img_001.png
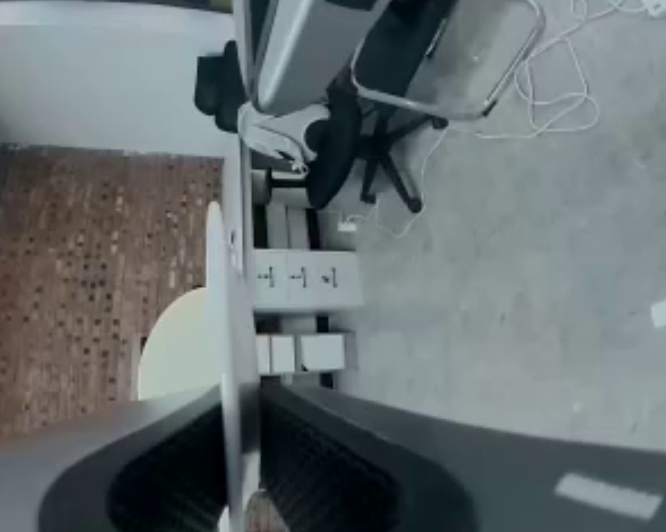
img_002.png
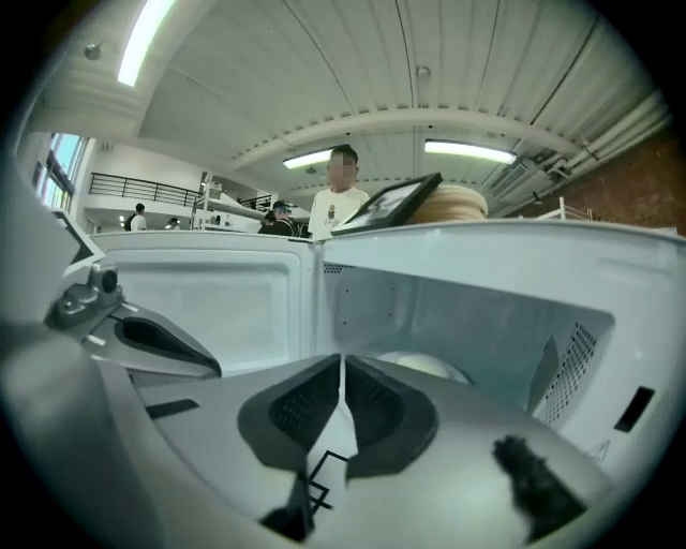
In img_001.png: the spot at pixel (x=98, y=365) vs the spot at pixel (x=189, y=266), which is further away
the spot at pixel (x=189, y=266)
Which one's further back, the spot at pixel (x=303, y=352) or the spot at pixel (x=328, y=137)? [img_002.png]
the spot at pixel (x=328, y=137)
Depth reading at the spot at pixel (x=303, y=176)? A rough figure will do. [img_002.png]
313 cm
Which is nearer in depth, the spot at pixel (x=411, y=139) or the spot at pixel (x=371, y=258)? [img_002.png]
the spot at pixel (x=371, y=258)
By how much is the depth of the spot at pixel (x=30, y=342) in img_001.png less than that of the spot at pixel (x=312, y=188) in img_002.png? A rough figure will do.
211 cm
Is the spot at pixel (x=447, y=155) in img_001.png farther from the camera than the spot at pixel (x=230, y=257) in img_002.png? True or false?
true
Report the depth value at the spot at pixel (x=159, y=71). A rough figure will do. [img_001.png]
166 cm
